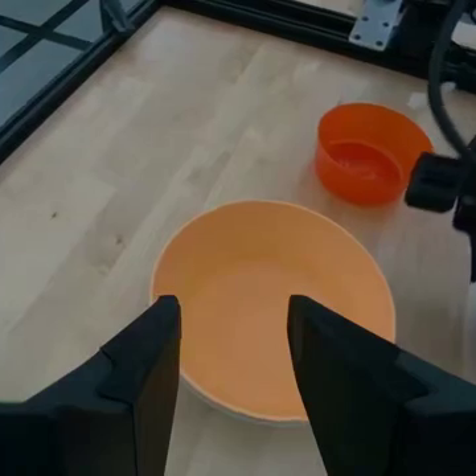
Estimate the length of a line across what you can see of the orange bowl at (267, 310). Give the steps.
True span ~ 16.5 cm
Opposite edges: (186, 377), (345, 230)
Span in the image = sqrt((345 - 186)**2 + (377 - 230)**2) = 217 px
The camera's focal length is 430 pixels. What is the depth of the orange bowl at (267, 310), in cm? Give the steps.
Depth = focal length * true span / span in the image = 430 * 16.5 / 217 = 32.7 cm
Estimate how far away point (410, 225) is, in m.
0.434
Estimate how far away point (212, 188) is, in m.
0.447
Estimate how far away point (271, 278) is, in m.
0.361
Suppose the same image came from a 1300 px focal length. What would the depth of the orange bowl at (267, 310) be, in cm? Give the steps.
Depth = focal length * true span / span in the image = 1300 * 16.5 / 217 = 98.8 cm
